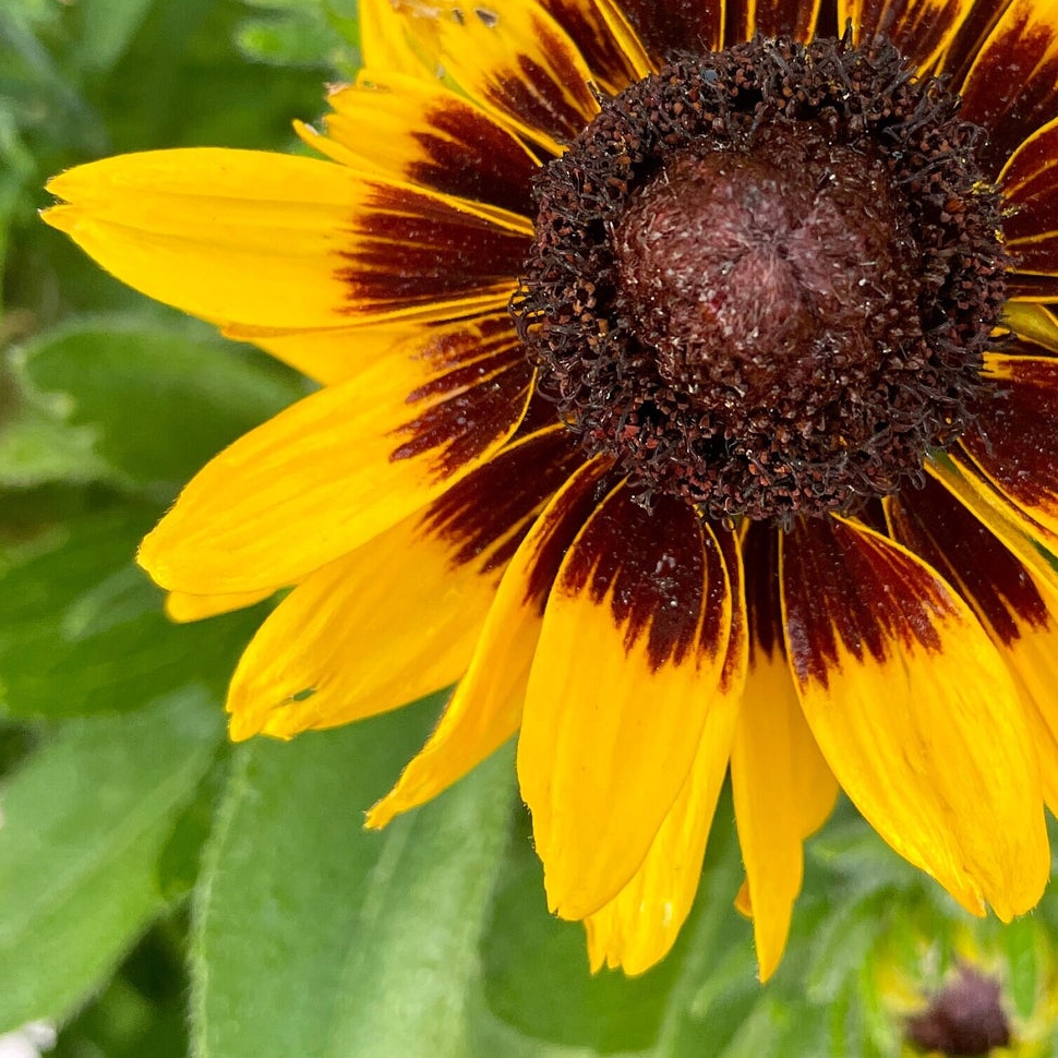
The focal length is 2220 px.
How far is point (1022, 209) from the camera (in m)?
0.15
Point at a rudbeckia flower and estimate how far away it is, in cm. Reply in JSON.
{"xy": [798, 336], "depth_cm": 14.1}
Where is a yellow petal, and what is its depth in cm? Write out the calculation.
Position in the image: (280, 237)
Opposite edges: (44, 213), (521, 265)
Apparent span = √((521 − 44)² + (265 − 213)²) = 480 px
Real span ≈ 3.1 cm
Depth = focal length × real span / apparent span = 2220 × 3.1 / 480 = 14.3 cm
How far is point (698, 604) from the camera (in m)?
0.15
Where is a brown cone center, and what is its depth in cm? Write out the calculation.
Position in the image: (765, 265)
Opposite edges: (623, 302), (900, 227)
Apparent span = √((900 − 623)² + (302 − 227)²) = 287 px
Real span ≈ 1.8 cm
Depth = focal length × real span / apparent span = 2220 × 1.8 / 287 = 13.9 cm
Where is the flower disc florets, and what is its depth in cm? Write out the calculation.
Position in the image: (769, 276)
Opposite edges: (609, 451), (939, 86)
Apparent span = √((939 − 609)² + (451 − 86)²) = 492 px
Real span ≈ 3.2 cm
Depth = focal length × real span / apparent span = 2220 × 3.2 / 492 = 14.4 cm
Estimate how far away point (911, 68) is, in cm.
15.0
